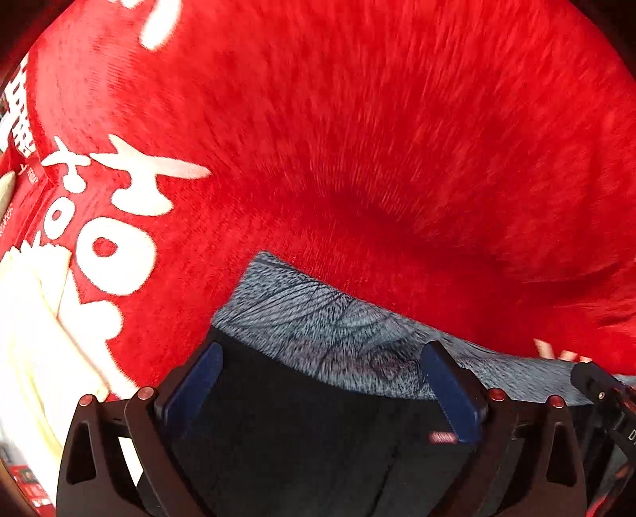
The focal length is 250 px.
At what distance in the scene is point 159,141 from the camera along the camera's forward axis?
131 mm

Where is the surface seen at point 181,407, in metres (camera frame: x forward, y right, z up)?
(0.071, -0.051, -0.051)

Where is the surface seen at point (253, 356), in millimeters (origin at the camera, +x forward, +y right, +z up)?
(124, -35, -47)

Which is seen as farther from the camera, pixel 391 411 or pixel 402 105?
pixel 391 411

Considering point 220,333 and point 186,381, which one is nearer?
point 186,381

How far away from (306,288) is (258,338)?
1.54 inches

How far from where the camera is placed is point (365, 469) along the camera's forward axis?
9.0cm

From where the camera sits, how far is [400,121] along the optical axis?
0.087 meters

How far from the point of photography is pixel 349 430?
10.2 centimetres

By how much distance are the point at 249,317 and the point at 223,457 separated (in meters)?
0.085

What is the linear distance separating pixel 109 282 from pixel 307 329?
193 millimetres

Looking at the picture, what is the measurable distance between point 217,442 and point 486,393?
0.133 m

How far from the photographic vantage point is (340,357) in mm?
122

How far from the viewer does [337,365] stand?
0.394 feet

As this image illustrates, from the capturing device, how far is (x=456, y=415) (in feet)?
0.225

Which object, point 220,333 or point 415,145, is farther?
point 220,333

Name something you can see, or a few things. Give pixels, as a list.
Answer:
- white folded cloth (32, 338)
- grey fleecy lining band (342, 338)

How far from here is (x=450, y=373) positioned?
0.080 meters
